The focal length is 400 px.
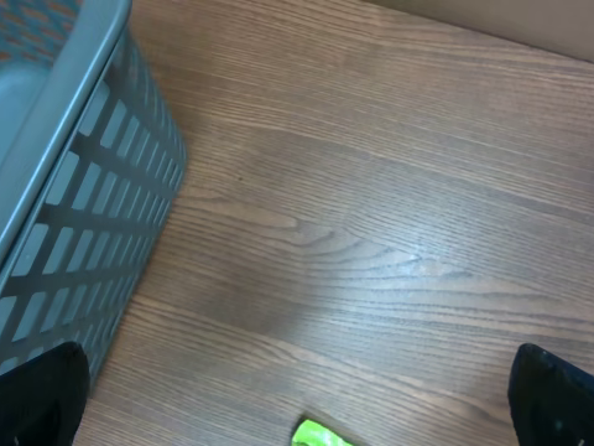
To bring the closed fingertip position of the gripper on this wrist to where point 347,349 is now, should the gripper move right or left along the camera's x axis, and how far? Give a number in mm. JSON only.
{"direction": "right", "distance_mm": 53}

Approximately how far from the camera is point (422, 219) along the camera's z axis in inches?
16.59

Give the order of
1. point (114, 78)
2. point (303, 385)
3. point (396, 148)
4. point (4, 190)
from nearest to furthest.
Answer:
point (4, 190) < point (114, 78) < point (303, 385) < point (396, 148)

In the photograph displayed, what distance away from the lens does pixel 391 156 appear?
429 millimetres

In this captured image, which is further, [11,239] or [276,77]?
[276,77]

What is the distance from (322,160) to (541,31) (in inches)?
10.50

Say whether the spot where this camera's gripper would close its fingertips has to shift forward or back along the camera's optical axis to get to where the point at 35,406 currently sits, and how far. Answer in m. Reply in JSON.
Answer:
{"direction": "back", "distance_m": 0.019}

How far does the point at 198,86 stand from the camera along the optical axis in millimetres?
440

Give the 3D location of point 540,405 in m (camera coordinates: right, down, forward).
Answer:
(0.047, 0.036, 0.078)

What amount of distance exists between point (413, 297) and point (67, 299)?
31.2 cm

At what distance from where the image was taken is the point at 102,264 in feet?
0.947

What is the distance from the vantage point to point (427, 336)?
1.339ft

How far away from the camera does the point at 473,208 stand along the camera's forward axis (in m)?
0.422

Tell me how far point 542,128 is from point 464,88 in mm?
93

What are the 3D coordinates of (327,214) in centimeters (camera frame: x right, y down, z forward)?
(3.2, -0.8, 42.3)

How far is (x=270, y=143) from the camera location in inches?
17.01

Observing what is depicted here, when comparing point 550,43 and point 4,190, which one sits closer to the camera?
point 4,190

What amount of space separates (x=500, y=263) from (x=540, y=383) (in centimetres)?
37.4

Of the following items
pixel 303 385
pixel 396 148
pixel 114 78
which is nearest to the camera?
pixel 114 78

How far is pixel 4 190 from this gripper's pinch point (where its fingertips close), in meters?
0.129

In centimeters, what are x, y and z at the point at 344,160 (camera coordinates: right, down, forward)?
(5.1, -6.6, 42.9)

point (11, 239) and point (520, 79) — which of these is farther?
point (520, 79)

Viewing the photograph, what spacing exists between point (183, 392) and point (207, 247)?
148 mm

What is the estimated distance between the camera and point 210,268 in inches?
16.44

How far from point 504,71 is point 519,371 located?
443 millimetres

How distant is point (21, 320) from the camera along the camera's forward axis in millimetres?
208

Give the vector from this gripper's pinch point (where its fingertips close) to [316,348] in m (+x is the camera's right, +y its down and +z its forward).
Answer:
(0.021, 0.094, 0.313)
